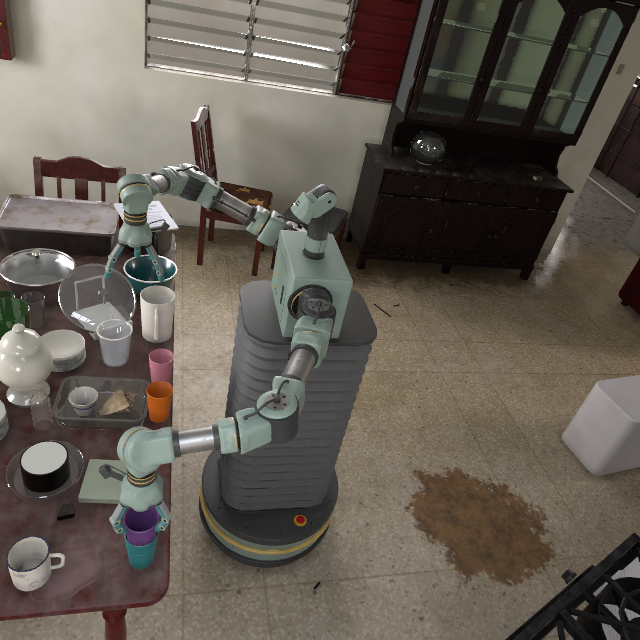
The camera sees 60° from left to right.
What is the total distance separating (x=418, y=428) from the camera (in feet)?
9.687

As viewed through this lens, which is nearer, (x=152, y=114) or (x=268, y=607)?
(x=268, y=607)

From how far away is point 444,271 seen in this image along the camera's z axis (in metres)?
4.396

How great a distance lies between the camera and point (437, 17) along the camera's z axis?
3368mm

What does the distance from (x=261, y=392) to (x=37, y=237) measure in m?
1.202

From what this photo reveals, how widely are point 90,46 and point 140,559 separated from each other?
10.592ft

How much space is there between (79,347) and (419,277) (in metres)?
2.978

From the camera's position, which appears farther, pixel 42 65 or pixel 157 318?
pixel 42 65

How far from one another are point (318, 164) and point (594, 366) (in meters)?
2.414

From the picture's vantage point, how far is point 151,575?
51.19 inches

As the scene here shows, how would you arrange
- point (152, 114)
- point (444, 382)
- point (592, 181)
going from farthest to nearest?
point (592, 181), point (152, 114), point (444, 382)

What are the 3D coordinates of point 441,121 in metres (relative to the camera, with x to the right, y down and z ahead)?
(0.828, -1.352, 3.777)

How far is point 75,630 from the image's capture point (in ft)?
6.118

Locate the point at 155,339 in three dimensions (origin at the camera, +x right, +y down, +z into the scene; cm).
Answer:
(-56.2, 6.7, 189.4)

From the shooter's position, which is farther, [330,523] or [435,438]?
[435,438]

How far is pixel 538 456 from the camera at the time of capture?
2956 mm

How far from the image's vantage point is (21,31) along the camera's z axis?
327.9 cm

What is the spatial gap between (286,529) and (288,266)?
1042 millimetres

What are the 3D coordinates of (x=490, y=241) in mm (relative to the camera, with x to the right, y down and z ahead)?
(1315, -605, 4276)

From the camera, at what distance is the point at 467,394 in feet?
10.691

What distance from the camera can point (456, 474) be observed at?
2.743 m

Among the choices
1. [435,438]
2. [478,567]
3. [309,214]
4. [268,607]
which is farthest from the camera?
[435,438]

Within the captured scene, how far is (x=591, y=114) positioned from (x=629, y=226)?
2.303 metres
